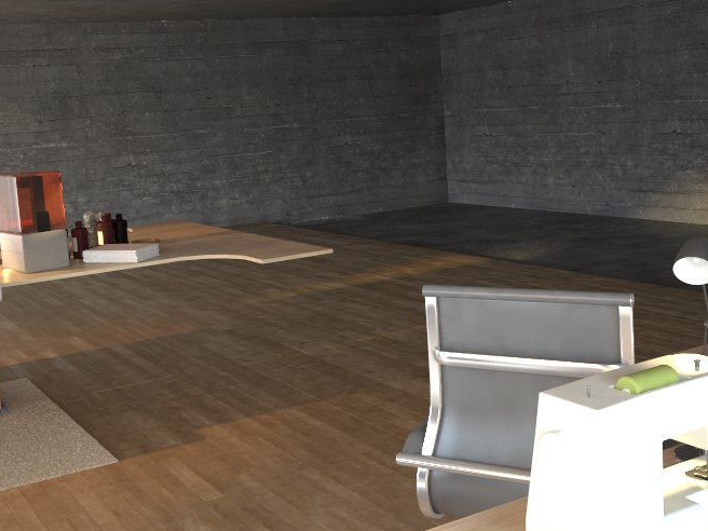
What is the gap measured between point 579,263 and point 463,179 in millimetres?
5066

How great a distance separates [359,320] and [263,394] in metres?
1.60

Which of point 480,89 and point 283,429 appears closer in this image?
point 283,429

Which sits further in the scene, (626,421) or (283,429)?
(283,429)

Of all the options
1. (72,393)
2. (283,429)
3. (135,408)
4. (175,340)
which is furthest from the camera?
(175,340)

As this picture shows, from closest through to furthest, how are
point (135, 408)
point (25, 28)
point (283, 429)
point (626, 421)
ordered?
1. point (626, 421)
2. point (283, 429)
3. point (135, 408)
4. point (25, 28)

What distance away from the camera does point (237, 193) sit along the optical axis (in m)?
11.7

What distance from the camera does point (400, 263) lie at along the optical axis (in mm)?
8287

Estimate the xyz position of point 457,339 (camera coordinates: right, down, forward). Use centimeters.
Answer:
(22, 16, 210)

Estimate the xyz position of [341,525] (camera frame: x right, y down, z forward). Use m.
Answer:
(-0.04, 0.88, 3.29)

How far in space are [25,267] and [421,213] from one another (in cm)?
849

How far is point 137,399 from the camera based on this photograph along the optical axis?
15.8 feet

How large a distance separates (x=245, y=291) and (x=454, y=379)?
543 centimetres

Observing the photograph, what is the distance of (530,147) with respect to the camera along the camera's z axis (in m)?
12.0

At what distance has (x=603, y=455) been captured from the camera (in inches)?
50.9

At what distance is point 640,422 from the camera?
1326 millimetres

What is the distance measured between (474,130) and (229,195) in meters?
3.48

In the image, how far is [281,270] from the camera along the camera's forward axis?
8319mm

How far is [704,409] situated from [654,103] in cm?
949

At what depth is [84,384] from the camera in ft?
16.8

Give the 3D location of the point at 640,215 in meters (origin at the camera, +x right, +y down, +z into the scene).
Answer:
(3.14, -0.56, 10.68)

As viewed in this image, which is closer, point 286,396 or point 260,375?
point 286,396

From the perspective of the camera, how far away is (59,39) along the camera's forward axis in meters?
10.3
